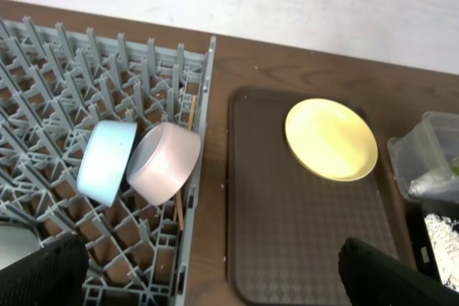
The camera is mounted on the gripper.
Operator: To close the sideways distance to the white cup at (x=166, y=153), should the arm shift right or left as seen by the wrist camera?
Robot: left
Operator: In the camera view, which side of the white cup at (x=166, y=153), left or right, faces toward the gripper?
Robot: right
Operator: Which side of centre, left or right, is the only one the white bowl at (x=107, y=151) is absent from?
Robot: right
